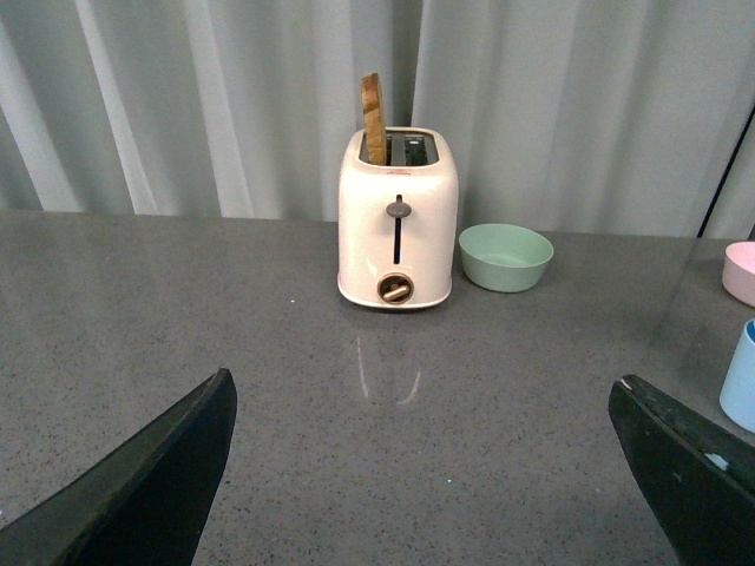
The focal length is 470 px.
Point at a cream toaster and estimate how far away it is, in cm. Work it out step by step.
Pixel: (396, 206)
Edge pixels: (338, 217), (455, 218)
Span in pixels = √((455 - 338)² + (218 - 217)²) = 117 px
Actual span ≈ 12.3 cm
Depth = focal length × actual span / span in pixels = 470 × 12.3 / 117 = 49.4 cm
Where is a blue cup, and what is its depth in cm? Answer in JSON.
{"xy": [737, 392], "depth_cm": 41.1}
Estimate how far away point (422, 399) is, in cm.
43.5
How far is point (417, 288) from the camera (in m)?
0.518
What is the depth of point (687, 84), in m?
0.628
